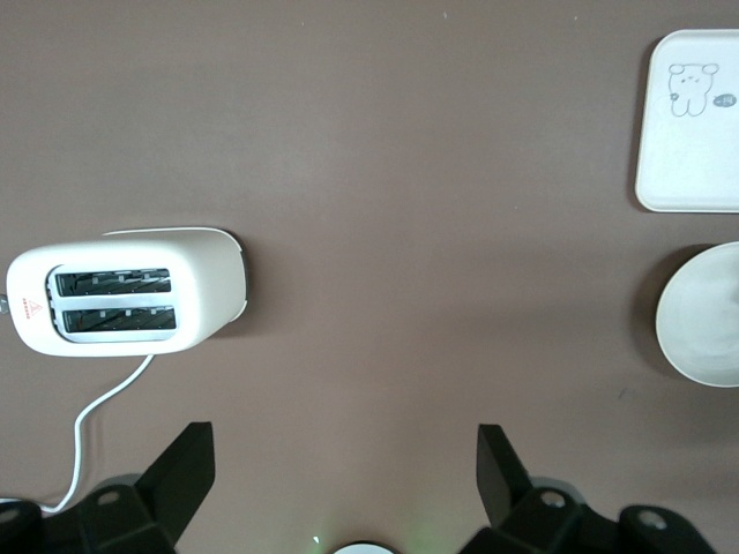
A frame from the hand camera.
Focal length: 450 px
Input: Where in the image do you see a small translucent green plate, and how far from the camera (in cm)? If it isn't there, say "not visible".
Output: not visible
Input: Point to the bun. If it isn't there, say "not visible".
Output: not visible
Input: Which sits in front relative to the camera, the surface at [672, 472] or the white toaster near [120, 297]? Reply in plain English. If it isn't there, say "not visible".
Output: Going with the white toaster near [120, 297].
